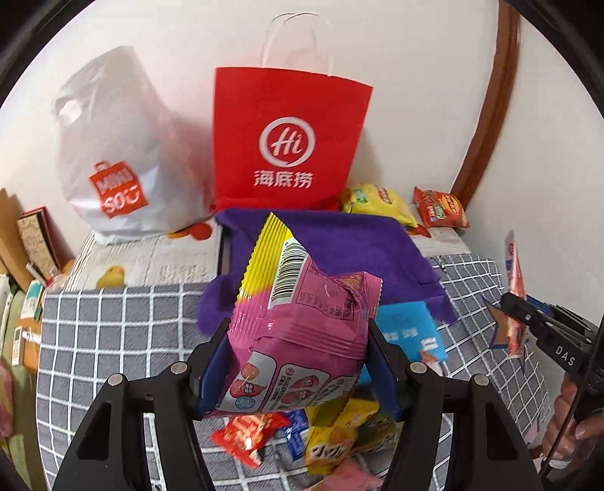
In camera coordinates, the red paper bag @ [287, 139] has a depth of 32 centimeters.
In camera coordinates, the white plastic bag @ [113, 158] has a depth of 22 centimeters.
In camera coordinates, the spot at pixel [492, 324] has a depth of 32 centimeters.
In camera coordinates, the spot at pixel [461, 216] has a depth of 53 centimeters.
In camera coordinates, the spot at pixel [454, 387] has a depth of 6 centimeters.
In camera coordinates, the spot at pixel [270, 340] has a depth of 8 centimeters.
